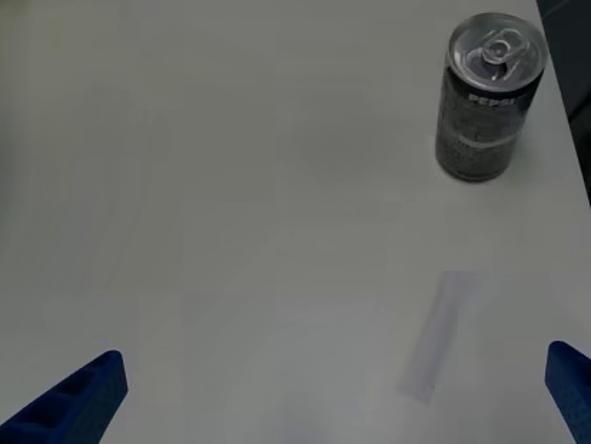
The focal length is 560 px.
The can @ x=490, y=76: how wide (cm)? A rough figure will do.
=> 5 cm
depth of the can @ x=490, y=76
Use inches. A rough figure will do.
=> 11 in
